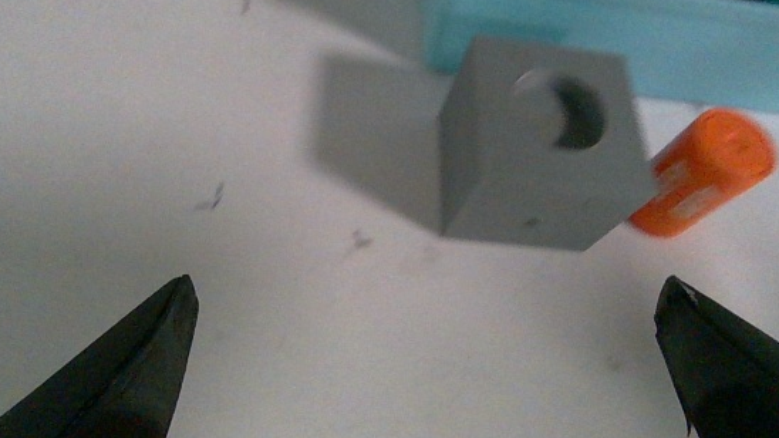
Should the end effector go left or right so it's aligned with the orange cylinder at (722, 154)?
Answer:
right
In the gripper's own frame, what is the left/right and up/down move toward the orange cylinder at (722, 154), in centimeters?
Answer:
right by 18.2, down by 7.6
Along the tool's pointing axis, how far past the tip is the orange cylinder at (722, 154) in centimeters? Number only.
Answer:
18.3
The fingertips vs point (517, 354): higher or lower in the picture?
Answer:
higher
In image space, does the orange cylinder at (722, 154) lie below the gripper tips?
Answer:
no
